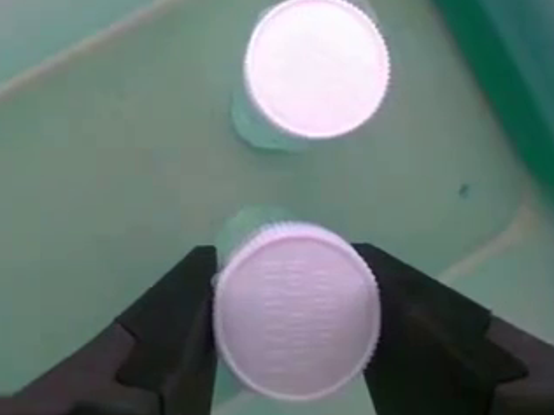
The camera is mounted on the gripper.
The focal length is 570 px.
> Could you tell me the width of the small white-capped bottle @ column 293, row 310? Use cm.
2.5
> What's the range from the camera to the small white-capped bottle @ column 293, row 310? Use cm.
8.7
